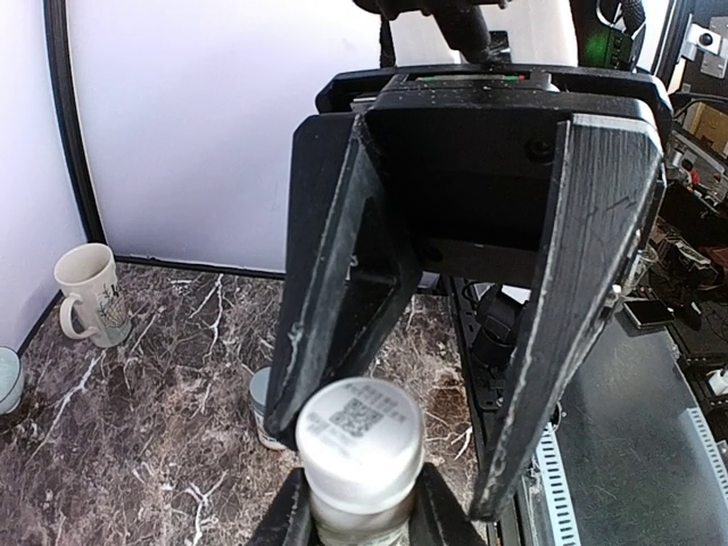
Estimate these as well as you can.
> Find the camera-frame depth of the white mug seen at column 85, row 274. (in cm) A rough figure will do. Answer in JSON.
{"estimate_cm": 48}
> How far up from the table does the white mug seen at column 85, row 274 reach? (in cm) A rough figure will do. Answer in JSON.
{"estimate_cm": 14}
